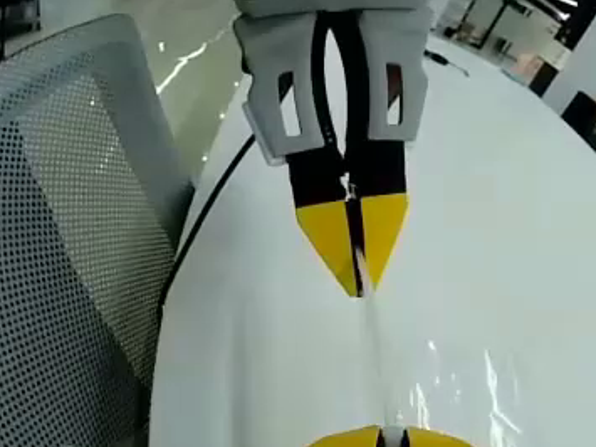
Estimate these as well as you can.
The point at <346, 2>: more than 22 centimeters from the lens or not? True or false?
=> false
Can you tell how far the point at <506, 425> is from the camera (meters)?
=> ~0.196 meters
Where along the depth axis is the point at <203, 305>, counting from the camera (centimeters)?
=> ~22.7 centimeters
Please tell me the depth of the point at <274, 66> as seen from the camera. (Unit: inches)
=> ~5.5 inches
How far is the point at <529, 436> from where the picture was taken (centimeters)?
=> ~19.1 centimeters
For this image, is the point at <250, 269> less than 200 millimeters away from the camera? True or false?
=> false
